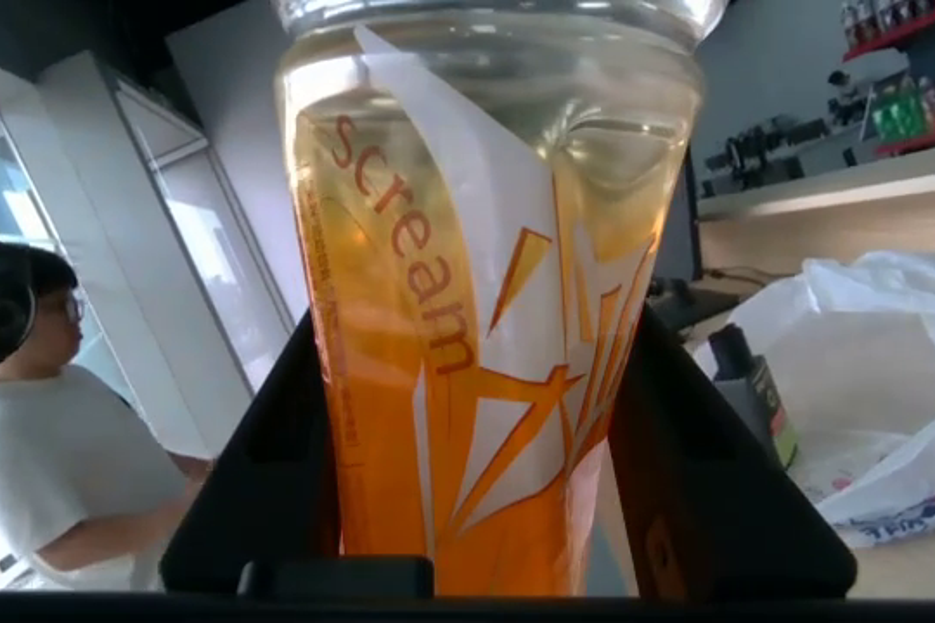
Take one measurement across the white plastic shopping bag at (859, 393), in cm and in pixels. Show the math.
Real span ≈ 21.0 cm
Edge pixels: (859, 260), (859, 545)
Span in pixels = 545 - 260 = 285 px
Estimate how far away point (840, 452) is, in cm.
46.9
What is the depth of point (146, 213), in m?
2.350
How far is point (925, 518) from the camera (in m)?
0.363
